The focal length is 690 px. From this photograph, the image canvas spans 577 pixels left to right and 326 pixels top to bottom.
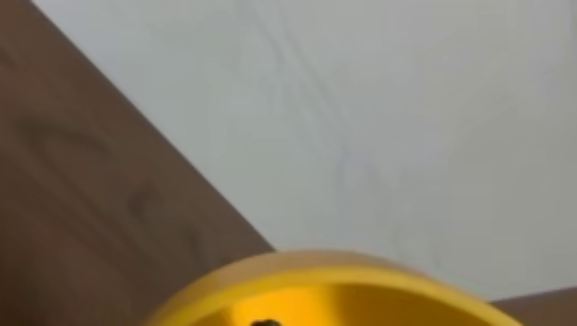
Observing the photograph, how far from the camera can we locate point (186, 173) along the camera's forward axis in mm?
680

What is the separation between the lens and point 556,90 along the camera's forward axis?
65.3 cm

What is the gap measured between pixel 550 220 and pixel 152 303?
48.9 centimetres

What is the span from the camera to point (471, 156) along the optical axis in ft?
2.379

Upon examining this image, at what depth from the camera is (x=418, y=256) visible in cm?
90.2

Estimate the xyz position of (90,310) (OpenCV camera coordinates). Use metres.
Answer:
(-0.141, 0.105, 0.478)

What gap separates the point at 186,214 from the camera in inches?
25.93

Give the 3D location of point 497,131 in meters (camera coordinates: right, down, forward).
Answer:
(0.190, -0.031, 0.695)

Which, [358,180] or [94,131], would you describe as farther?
[358,180]

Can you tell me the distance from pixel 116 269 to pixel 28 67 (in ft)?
0.550

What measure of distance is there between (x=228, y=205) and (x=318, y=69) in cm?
22.4

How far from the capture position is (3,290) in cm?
40.0

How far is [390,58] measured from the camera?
0.594 m

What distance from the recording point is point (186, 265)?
63.2 centimetres

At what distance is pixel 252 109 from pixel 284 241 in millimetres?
260

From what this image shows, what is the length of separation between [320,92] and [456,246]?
1.135 ft

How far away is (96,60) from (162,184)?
133 millimetres

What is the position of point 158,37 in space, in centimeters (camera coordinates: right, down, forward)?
(-10.5, -10.1, 54.6)

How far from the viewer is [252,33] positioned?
552 mm
